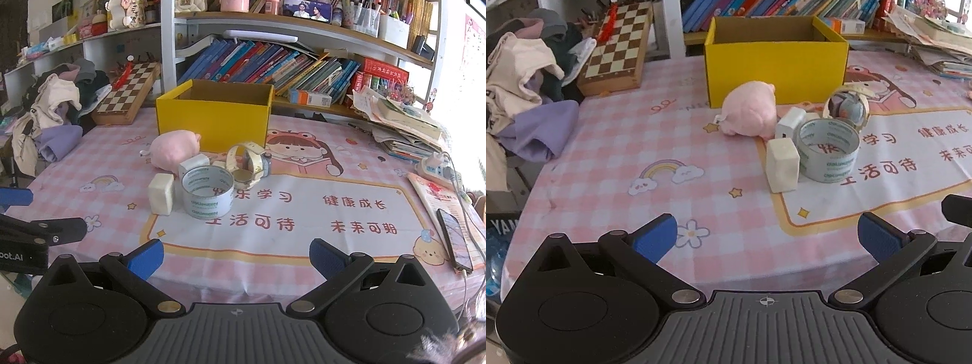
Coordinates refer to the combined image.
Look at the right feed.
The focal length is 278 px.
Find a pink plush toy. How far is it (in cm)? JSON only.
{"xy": [749, 110], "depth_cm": 36.9}
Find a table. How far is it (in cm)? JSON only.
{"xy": [593, 152], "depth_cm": 38.4}
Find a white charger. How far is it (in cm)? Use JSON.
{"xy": [790, 122], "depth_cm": 37.6}
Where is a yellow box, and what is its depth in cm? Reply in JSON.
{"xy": [777, 67], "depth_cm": 44.5}
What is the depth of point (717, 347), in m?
0.043
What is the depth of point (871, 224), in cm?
12.4
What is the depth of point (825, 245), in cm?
27.7
